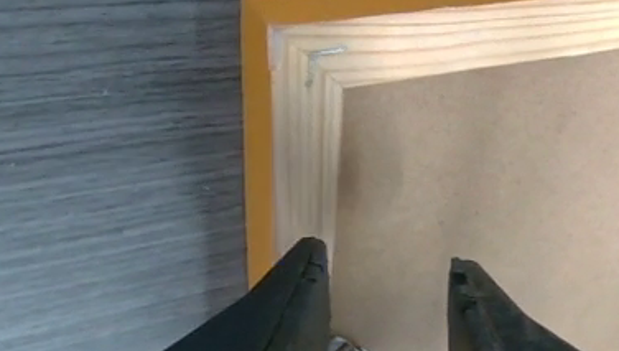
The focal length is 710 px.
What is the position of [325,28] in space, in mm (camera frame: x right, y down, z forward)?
(3, -26, 128)

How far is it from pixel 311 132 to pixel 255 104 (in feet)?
0.04

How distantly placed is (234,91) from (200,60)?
0.01 m

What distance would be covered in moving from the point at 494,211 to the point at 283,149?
0.251ft

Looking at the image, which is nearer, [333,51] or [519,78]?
[333,51]

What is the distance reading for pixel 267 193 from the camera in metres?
0.15

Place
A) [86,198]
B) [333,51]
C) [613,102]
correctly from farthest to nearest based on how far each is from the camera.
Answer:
[613,102], [86,198], [333,51]

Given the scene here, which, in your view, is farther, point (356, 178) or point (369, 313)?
point (369, 313)

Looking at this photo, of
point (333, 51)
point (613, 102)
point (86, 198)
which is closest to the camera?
point (333, 51)

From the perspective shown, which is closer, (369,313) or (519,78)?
(519,78)

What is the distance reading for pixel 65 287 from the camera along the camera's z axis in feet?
0.53

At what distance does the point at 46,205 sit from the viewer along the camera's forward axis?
0.491 ft

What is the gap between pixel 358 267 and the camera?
0.19 m

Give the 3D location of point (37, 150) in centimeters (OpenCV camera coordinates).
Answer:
(-5.1, -0.5, 14.2)

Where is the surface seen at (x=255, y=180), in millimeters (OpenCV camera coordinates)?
(-11, 1, 155)

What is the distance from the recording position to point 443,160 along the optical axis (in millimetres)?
172

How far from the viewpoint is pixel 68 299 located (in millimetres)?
165

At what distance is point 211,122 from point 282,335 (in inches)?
2.83

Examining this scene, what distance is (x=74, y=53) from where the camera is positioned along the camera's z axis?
5.27 inches

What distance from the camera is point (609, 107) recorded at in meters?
0.18

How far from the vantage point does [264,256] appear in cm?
16.3

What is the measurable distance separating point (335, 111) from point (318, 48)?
0.048 ft

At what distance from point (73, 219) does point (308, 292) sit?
0.07 meters
